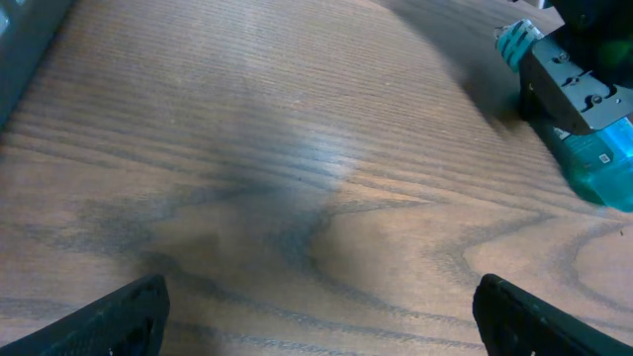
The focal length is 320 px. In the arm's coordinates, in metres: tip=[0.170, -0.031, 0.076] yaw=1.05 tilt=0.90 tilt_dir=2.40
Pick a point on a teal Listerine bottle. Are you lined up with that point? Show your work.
Teal Listerine bottle: at (594, 156)
Spot straight below the gripper: (272, 304)
Gap right in the picture ≈ 0.237 m
Gap up in the picture ≈ 0.109 m
Picture right, in the arm's axes = (cos(yaw), sin(yaw)) = (cos(1.05), sin(1.05)) = (0.498, 0.867)
Picture up, in the arm's axes = (-sin(yaw), cos(yaw)) = (-0.867, 0.498)
Move = gap right · picture right + gap up · picture up = 0.237 · (0.498, 0.867) + 0.109 · (-0.867, 0.498) = (0.024, 0.260) m
New position = tip + move = (0.170, -0.031) + (0.024, 0.260) = (0.194, 0.229) m
Distance to move = √(0.024² + 0.260²) = 0.261 m
Lined up (within 0.02 m)? 0.261 ≥ 0.02, so no
